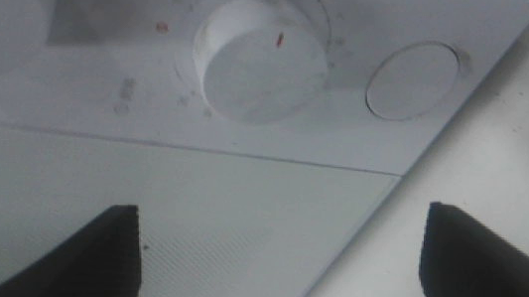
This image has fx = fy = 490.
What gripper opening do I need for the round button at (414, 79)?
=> 1.4 in
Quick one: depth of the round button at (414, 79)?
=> 7.0 in
